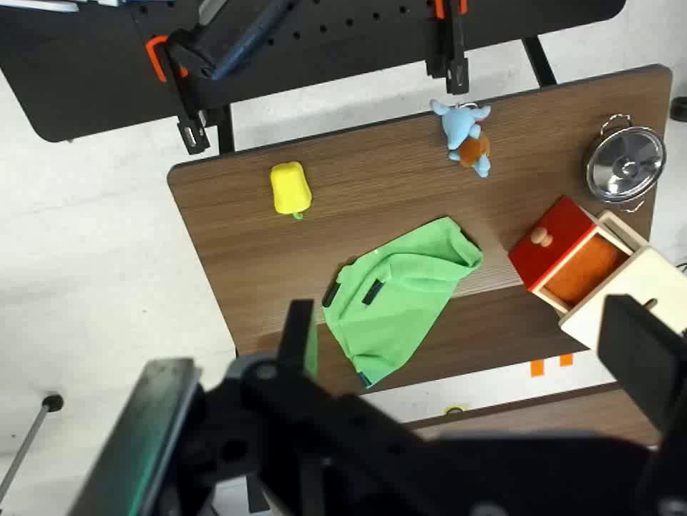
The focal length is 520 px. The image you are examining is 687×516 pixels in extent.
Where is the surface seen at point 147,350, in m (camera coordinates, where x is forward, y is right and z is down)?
(1.775, -0.645, 0.304)

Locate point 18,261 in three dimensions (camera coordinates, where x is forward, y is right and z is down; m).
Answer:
(1.578, -0.940, 0.011)

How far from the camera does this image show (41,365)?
1791 mm

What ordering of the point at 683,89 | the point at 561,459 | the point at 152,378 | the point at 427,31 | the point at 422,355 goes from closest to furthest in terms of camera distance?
the point at 561,459 < the point at 152,378 < the point at 427,31 < the point at 422,355 < the point at 683,89

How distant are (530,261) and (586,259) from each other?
2.80 inches

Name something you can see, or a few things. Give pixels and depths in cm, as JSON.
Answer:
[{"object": "green cloth", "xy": [400, 294], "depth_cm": 77.4}, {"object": "brown table", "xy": [372, 173], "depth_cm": 67.3}, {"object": "blue plush toy", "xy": [460, 129], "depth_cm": 60.7}, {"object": "yellow pepper", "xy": [290, 188], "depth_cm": 64.9}]

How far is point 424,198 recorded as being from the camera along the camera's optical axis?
27.32 inches

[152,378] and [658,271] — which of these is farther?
[658,271]

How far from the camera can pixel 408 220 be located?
71.2 cm

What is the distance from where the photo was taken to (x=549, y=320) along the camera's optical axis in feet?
2.676

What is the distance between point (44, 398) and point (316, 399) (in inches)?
82.51

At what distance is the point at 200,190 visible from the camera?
0.680 metres

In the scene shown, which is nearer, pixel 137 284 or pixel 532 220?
pixel 532 220

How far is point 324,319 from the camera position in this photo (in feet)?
2.617

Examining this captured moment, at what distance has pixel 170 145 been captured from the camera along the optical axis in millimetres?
1410

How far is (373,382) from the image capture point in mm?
866

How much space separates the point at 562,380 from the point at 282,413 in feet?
6.433

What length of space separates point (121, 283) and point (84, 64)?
1.147m
